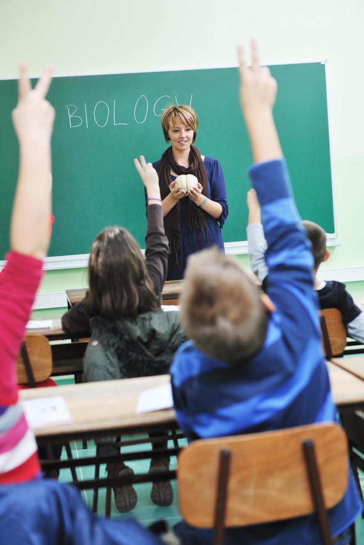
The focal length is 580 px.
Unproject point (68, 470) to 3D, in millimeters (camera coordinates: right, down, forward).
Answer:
(-588, 1031, 3000)

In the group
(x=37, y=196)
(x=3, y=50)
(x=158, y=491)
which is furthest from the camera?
(x=3, y=50)

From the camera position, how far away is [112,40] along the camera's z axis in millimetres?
4621

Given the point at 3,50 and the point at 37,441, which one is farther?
the point at 3,50

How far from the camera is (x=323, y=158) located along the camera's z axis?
4949 millimetres

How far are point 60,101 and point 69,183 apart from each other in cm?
65

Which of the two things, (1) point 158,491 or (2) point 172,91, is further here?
(2) point 172,91

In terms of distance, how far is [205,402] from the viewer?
1.15m

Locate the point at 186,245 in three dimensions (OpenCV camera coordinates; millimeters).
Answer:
(31, -179, 3830)

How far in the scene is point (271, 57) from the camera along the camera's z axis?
16.0 ft

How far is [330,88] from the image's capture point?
4918 mm

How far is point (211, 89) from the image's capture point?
475cm

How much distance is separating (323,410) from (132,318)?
1.14m

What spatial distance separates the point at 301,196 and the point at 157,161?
1.58 meters

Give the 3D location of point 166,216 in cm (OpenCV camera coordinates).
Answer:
(-10, -37, 378)

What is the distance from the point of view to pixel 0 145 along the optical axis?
4.55 metres

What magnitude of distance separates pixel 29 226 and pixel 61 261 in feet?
12.2

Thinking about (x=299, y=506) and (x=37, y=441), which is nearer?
(x=299, y=506)

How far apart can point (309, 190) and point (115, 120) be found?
1.74 meters

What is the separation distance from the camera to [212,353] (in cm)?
109

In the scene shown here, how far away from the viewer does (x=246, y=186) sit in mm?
4879

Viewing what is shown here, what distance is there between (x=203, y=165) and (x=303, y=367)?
2813 millimetres

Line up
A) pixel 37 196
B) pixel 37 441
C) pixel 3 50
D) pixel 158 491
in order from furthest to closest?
pixel 3 50 → pixel 158 491 → pixel 37 441 → pixel 37 196
